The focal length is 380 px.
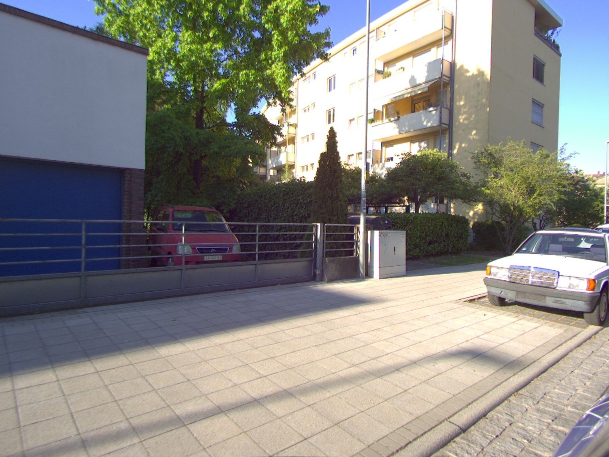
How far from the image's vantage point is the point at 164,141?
13216 mm

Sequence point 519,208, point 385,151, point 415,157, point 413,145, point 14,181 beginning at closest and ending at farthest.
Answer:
1. point 14,181
2. point 415,157
3. point 519,208
4. point 413,145
5. point 385,151

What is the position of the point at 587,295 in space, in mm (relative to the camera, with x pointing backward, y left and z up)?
(-5607, -4111, -932)

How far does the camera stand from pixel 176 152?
1365 cm

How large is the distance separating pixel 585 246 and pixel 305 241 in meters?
6.08

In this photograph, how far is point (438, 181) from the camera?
1353cm

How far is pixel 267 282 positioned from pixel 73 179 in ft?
15.1

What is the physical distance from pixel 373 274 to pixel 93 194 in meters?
6.51

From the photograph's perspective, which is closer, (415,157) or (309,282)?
(309,282)

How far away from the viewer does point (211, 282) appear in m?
6.76

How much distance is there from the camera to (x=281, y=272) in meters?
7.79

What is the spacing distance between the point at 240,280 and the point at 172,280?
1.32 metres

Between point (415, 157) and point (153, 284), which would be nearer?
point (153, 284)

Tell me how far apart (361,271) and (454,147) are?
663 inches

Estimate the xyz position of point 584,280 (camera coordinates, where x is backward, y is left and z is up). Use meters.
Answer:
(-5.76, -4.18, -0.74)

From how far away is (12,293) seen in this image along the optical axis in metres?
4.83

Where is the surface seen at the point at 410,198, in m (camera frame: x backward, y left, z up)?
(-16.97, -4.72, 1.29)

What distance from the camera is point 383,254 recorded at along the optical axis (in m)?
8.91

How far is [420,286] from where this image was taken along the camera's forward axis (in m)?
7.89

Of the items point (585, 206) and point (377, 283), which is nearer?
point (377, 283)

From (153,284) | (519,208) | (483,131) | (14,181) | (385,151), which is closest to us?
(153,284)

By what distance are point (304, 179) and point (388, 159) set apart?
17.7 metres

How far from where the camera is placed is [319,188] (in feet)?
30.2
